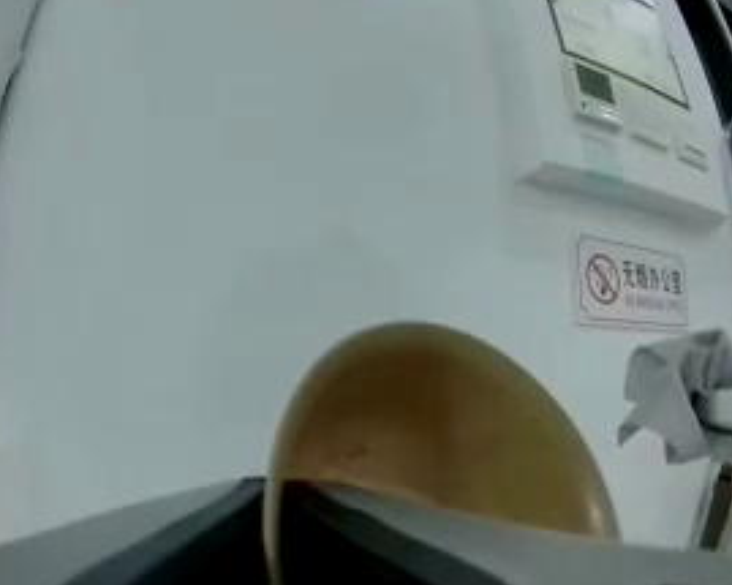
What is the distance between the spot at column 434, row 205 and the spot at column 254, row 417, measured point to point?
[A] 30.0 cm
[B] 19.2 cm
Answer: A
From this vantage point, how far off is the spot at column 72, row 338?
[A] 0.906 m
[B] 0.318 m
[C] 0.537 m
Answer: B
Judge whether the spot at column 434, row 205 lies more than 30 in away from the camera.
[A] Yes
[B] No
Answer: B
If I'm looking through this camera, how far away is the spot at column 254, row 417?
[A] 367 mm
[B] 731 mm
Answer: A
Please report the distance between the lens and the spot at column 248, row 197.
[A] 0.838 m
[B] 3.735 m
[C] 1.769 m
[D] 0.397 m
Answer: D
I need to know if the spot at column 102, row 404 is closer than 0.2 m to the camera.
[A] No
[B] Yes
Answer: A
